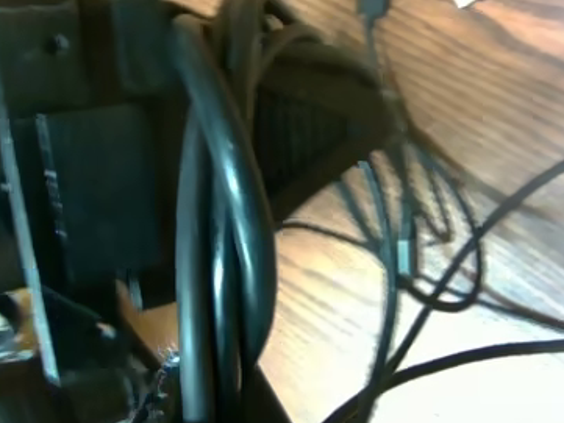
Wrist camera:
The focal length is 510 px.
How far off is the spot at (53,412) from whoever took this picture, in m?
0.384 m
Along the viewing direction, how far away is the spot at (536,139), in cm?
23.4 cm
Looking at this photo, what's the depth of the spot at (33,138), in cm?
9.0 cm
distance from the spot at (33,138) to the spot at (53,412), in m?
0.365 m
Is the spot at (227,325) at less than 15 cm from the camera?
yes
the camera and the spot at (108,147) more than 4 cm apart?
yes
